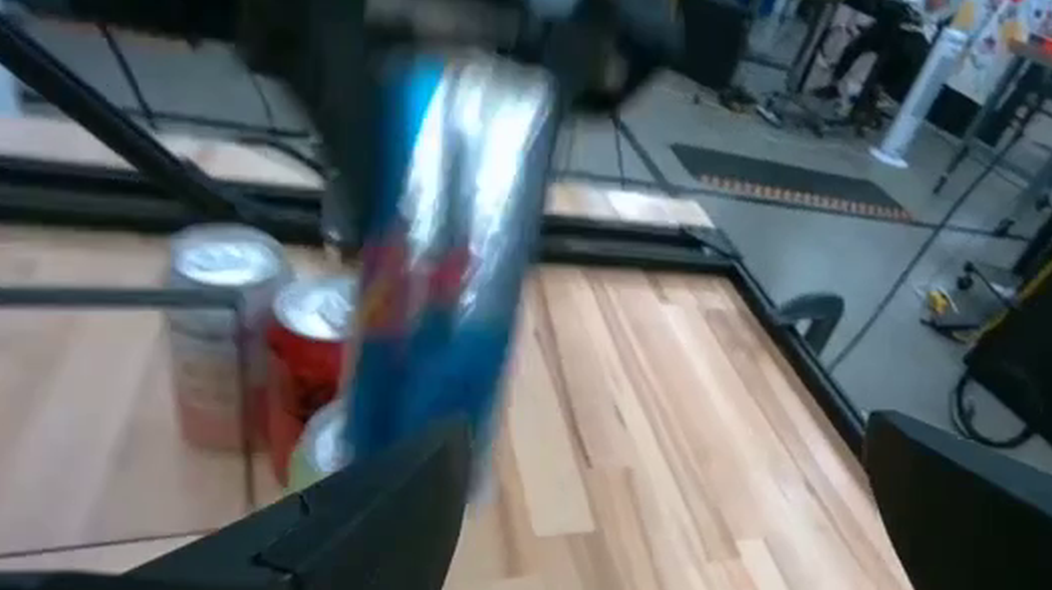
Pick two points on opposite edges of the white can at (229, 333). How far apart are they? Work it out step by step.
Physical size ≈ 13.0 cm
Edges: (229, 225), (229, 448)
Apparent size = 448 - 225 = 223 px
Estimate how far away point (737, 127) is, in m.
4.211
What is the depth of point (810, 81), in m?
4.878
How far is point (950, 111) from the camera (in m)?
5.153
